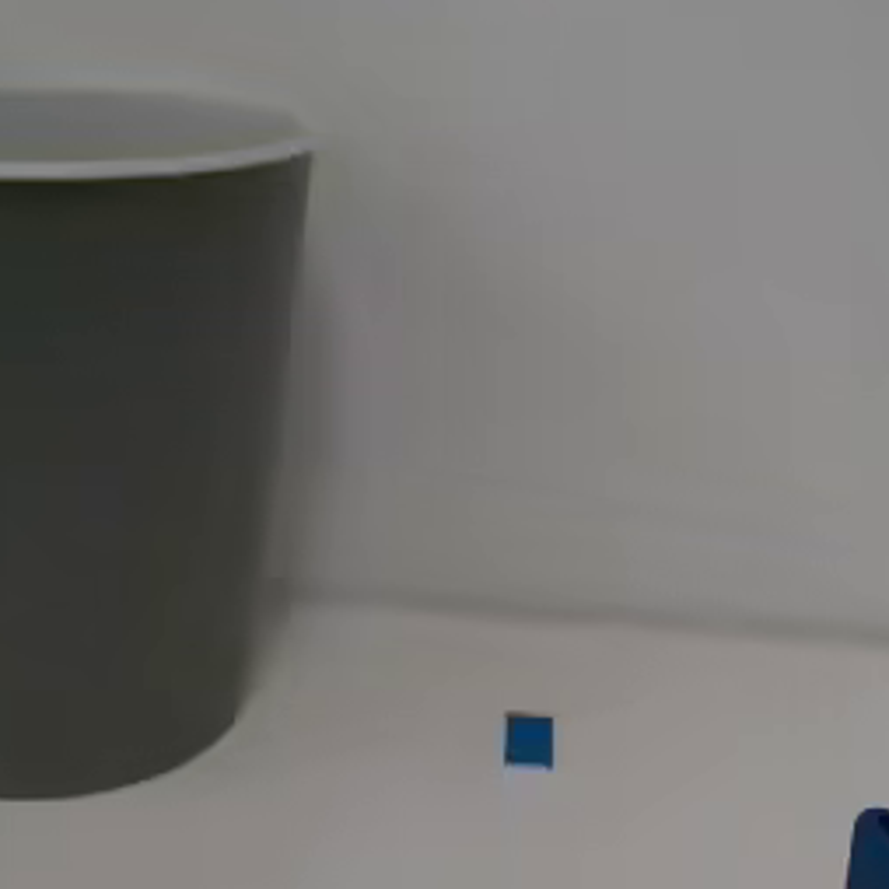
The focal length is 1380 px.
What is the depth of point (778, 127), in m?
0.553
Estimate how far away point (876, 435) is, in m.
0.603
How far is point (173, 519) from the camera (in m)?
0.468
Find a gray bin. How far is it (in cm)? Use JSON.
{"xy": [33, 432], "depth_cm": 43.0}
